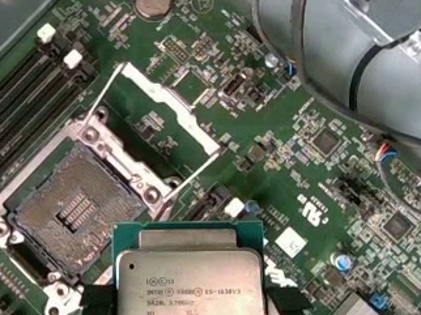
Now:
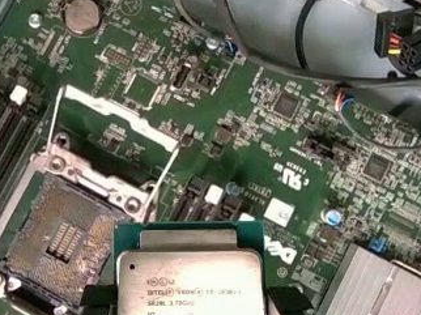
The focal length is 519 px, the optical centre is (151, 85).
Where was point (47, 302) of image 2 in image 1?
[44, 265]
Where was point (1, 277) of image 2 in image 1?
[7, 228]
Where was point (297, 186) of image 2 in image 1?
[315, 222]
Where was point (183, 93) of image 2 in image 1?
[229, 101]
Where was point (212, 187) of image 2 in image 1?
[234, 200]
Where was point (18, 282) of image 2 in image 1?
[22, 238]
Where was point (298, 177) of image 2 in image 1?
[319, 213]
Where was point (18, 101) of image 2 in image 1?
[71, 65]
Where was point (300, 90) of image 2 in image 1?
[343, 130]
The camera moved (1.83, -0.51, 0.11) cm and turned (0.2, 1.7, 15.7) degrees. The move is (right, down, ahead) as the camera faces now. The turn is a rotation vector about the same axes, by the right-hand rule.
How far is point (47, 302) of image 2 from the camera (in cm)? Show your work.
Same point in image 1: (44, 265)
Lens distortion: small
With the camera's turn undone = (44, 265) rotated by (-0.2, -1.7, -15.7) degrees = (81, 292)
Parallax in x = 81 − 47 = 34 px
Pixels from centre = 81 − 151 = -70 px
Depth = (focal length × move right − pixels from centre × move ahead) / parallax = (519 × 1.83 − (-70) × 0.11) / 34 = (949.77 − (-7.7)) / 34 = 957.47 / 34 = 28.2 cm
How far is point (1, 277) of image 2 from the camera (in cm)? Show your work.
Same point in image 1: (7, 228)
Lens distortion: small
With the camera's turn undone = (7, 228) rotated by (-0.2, -1.7, -15.7) degrees = (35, 267)
Parallax in x = 35 − 1 = 34 px
Pixels from centre = 35 − 151 = -116 px
Depth = (focal length × move right − pixels from centre × move ahead) / parallax = (519 × 1.83 − (-116) × 0.11) / 34 = (949.77 − (-12.76)) / 34 = 962.53 / 34 = 28.3 cm
